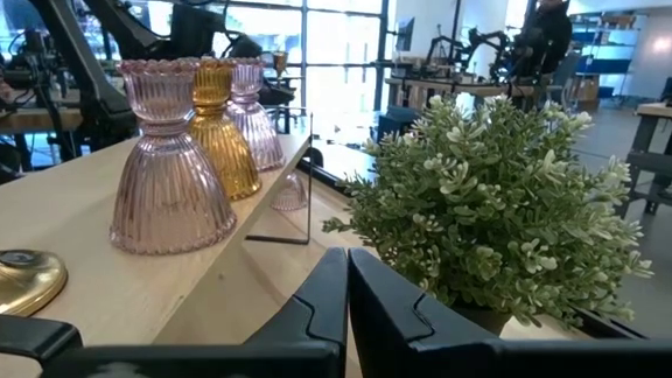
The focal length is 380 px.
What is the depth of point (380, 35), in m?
3.88
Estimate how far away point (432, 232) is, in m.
0.23
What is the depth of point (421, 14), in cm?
350.2
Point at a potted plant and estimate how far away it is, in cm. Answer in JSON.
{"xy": [484, 216], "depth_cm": 21.4}
